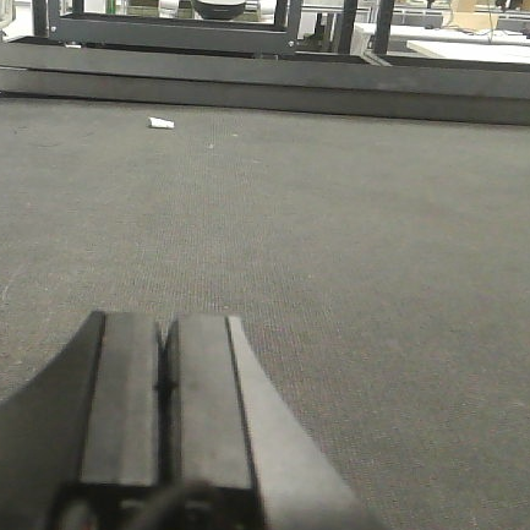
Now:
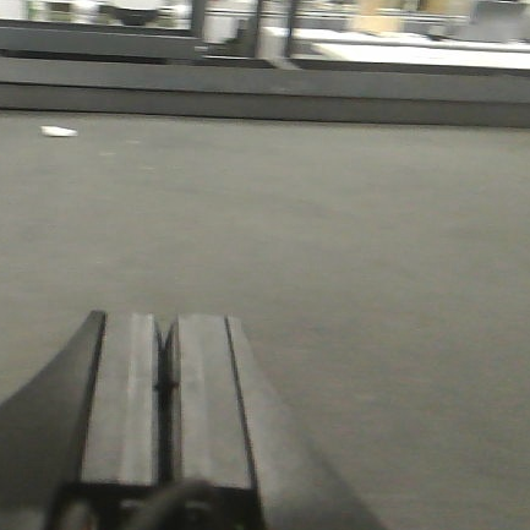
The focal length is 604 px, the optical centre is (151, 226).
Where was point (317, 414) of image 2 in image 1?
[471, 418]
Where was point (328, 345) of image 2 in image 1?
[472, 349]
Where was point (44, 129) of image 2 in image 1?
[148, 120]
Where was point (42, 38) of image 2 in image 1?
[136, 32]
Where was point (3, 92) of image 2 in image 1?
[104, 83]
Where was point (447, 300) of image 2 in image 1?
out of view
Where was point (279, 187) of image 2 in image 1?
[393, 186]
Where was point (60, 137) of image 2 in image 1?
[164, 129]
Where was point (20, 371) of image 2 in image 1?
hidden
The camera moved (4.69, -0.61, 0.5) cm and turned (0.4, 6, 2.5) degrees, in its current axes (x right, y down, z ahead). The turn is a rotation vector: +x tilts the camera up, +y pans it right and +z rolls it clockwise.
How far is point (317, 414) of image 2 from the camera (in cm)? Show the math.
Same point in image 1: (471, 418)
Lens distortion: small
Corrected for the turn = (471, 418) rotated by (-0.4, -6, -2.5) degrees = (402, 401)
Shift in x = 402 − 317 = 85 px
Pixels from centre = 402 − 151 = 251 px
Depth = (focal length × move right − pixels from centre × move ahead) ÷ shift = (604 × 4.69 − 251 × 0.5) ÷ 85 = (2832.76 − 125.5) ÷ 85 = 2707.26 ÷ 85 = 31.9 cm
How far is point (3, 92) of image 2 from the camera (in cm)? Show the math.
Same point in image 1: (104, 83)
Lens distortion: small
Corrected for the turn = (104, 83) rotated by (-0.4, -6, -2.5) degrees = (34, 89)
Shift in x = 34 − 3 = 31 px
Pixels from centre = 34 − 151 = -117 px
Depth = (focal length × move right − pixels from centre × move ahead) ÷ shift = (604 × 4.69 − (-117) × 0.5) ÷ 31 = (2832.76 − (-58.5)) ÷ 31 = 2891.26 ÷ 31 = 93.3 cm
